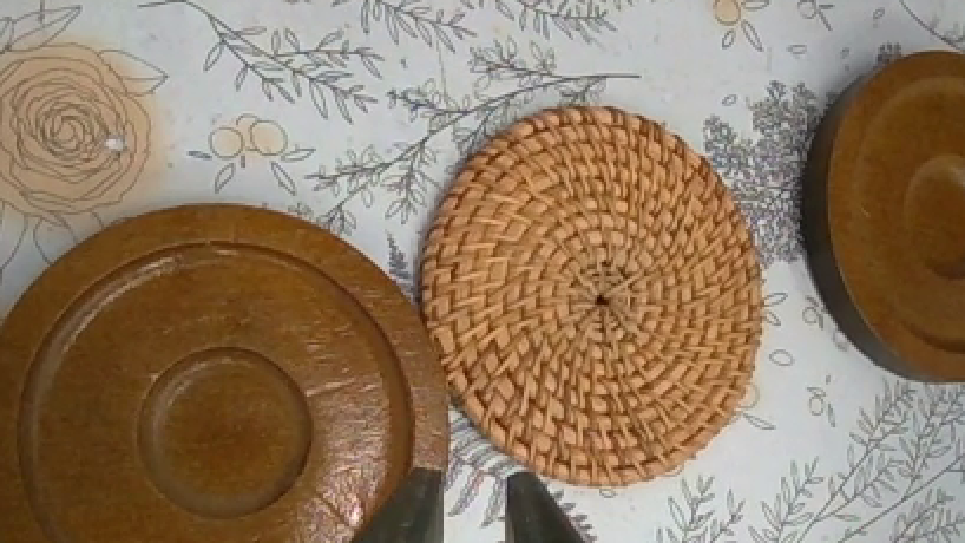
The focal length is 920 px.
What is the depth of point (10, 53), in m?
0.213
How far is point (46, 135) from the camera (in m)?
0.215
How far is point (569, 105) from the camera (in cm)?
26.4
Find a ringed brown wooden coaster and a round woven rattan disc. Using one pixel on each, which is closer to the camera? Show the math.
Ringed brown wooden coaster: at (211, 390), depth ≈ 21.8 cm
Round woven rattan disc: at (593, 303), depth ≈ 25.7 cm
Compare the depths: 21.8 < 25.7
Closer to the camera: ringed brown wooden coaster
